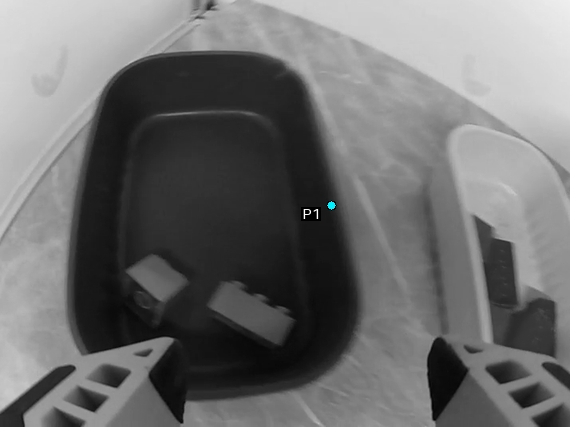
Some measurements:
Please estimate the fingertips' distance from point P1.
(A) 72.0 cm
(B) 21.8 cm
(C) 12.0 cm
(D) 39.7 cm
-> C
